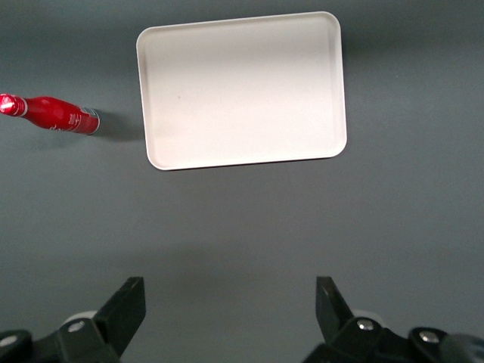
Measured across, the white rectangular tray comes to 0.270 meters.
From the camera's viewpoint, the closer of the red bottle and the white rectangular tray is the red bottle.
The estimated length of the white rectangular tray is 0.382 meters.
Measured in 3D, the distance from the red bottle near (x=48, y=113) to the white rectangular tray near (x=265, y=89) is 0.361 meters.
